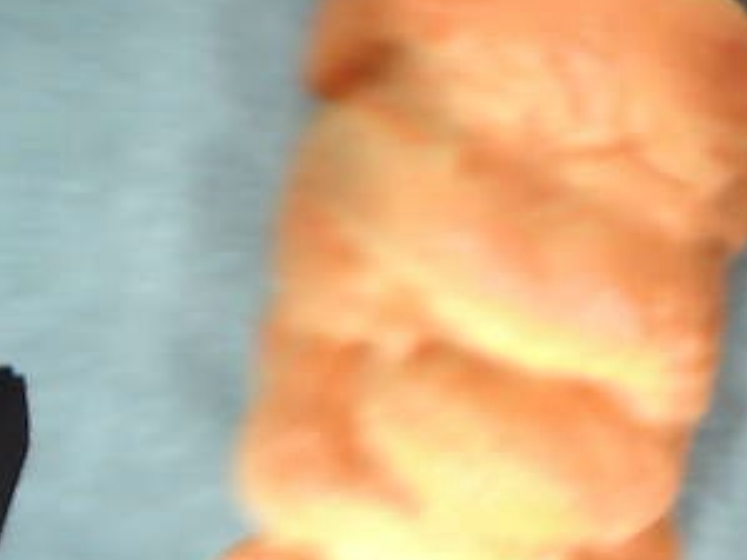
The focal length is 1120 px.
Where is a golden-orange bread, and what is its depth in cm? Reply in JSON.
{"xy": [523, 206], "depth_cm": 12.2}
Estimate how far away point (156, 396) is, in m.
0.179
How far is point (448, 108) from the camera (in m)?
0.125
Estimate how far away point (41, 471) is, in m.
0.185
